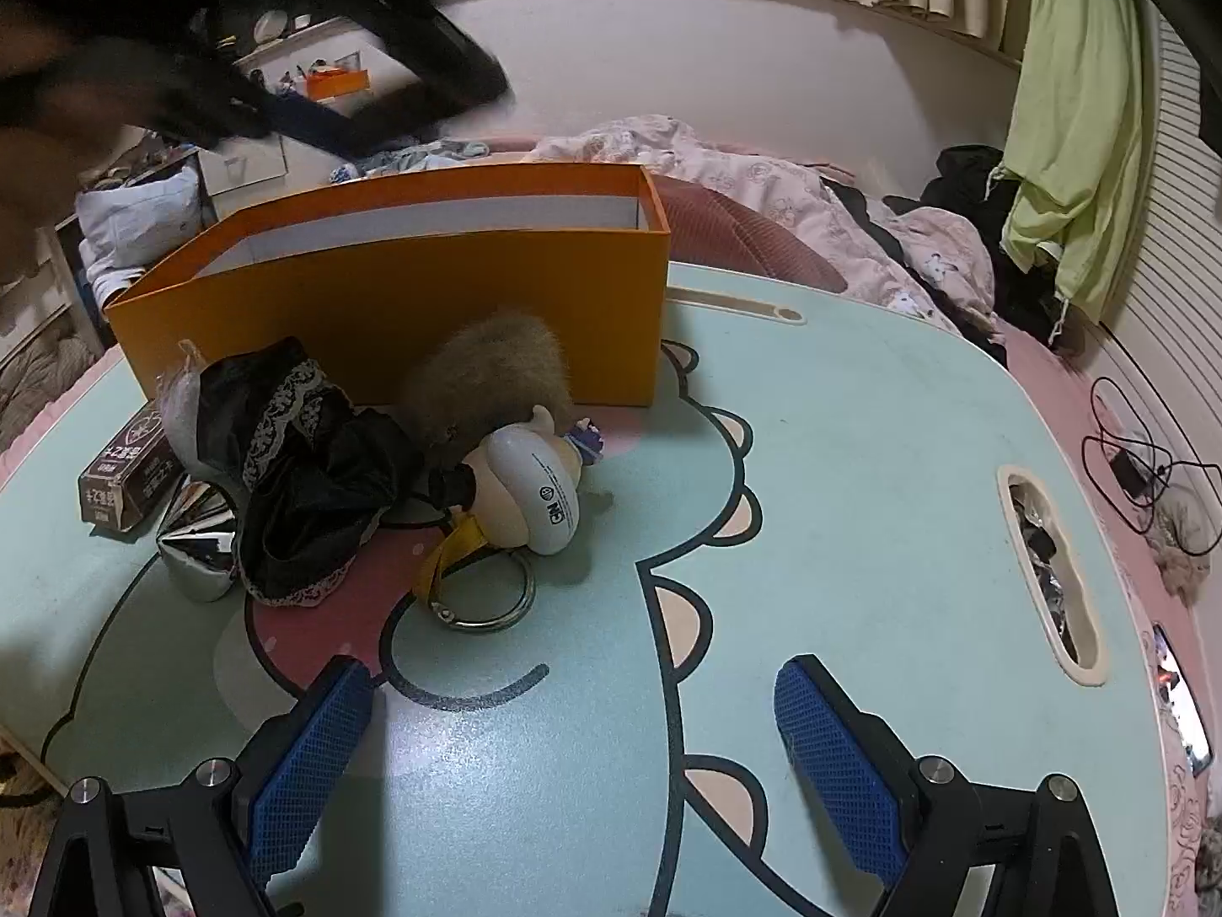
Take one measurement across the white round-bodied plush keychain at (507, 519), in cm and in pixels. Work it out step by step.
Actual size ≈ 2.8 cm
Endpoints: (469, 504), (568, 543)
Size in the image = √((568 - 469)² + (543 - 504)²) = 106 px
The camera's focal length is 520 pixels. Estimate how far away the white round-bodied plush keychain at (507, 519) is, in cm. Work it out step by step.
Depth = focal length · actual size / size in the image = 520 · 2.8 / 106 = 13.7 cm
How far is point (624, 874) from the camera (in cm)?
8.9
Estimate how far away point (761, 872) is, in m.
0.087
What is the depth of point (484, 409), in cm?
15.4
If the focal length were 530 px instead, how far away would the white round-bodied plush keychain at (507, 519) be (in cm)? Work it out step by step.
Depth = focal length · actual size / size in the image = 530 · 2.8 / 106 = 14.0 cm
